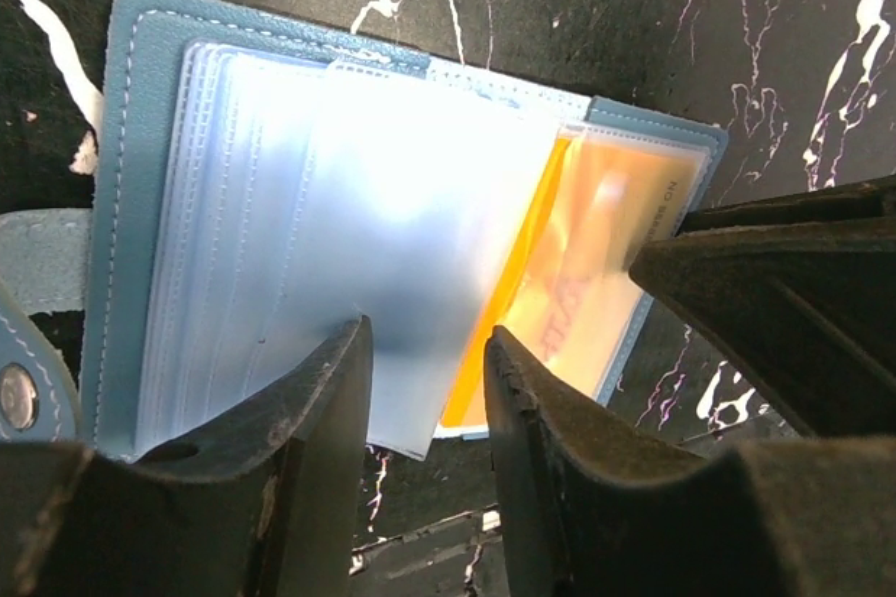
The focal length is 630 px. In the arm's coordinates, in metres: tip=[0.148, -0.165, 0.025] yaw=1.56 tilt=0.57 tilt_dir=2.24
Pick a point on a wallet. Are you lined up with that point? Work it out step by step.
Wallet: at (343, 178)
Where the gripper would land: (412, 318)
Gap right in the picture ≈ -0.014 m
Gap up in the picture ≈ 0.039 m
Picture right, in the arm's axes = (cos(yaw), sin(yaw)) = (cos(1.56), sin(1.56)) = (0.011, 1.000)
Picture up, in the arm's axes = (-sin(yaw), cos(yaw)) = (-1.000, 0.011)
Move = gap right · picture right + gap up · picture up = -0.014 · (0.011, 1.000) + 0.039 · (-1.000, 0.011) = (-0.039, -0.014) m
Goal = tip + move = (0.148, -0.165) + (-0.039, -0.014) = (0.109, -0.179) m
Length of the move = √((-0.039)² + (-0.014)²) = 0.041 m
Lined up (within 0.02 m)? 0.041 ≥ 0.02, so no
